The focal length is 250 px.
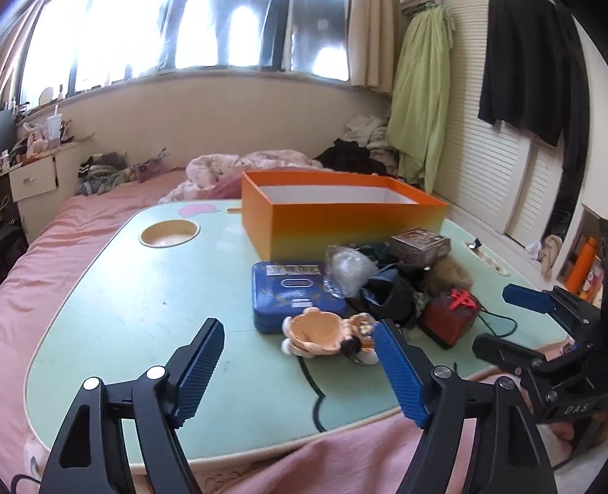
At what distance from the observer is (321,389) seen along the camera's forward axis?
125 millimetres

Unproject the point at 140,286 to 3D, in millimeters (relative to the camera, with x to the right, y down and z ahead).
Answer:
(-145, 33, 180)

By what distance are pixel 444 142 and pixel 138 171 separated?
61.80 inches

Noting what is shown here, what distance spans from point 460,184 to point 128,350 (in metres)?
1.297

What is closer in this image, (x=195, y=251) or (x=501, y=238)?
(x=195, y=251)

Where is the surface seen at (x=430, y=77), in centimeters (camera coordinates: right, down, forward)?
(62.6, -84.2, 87.6)

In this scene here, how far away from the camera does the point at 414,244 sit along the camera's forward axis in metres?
0.202

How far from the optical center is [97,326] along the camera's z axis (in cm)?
13.1

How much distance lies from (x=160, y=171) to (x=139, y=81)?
0.561 meters

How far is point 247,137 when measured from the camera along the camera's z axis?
1247 mm

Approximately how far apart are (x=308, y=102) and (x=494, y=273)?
4.327 feet

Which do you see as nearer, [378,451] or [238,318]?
[378,451]

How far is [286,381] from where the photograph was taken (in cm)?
12.9

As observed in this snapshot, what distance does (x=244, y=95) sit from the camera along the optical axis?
1125 mm

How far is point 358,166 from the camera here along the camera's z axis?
1.235m

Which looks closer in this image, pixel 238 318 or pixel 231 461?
pixel 231 461

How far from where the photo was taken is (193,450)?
8.0cm

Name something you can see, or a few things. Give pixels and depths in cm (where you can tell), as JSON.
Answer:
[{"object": "mint-green lap table", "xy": [139, 302], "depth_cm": 16.4}, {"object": "dark cord", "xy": [497, 322]}, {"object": "orange figurine cup", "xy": [318, 334], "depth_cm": 14.3}, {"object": "blue tin", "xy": [290, 294], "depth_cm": 16.9}, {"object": "empty orange box", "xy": [339, 223], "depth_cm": 21.3}]
